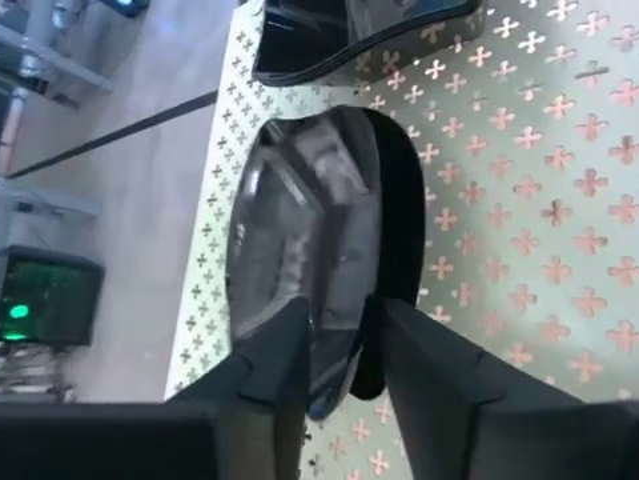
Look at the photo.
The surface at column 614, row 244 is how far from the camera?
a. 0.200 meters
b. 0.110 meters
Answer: b.
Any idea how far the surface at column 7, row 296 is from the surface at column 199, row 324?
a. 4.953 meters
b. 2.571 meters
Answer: b.
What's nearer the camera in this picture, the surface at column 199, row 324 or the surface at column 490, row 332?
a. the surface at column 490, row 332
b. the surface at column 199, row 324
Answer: a.
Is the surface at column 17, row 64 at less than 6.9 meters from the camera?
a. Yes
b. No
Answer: a.
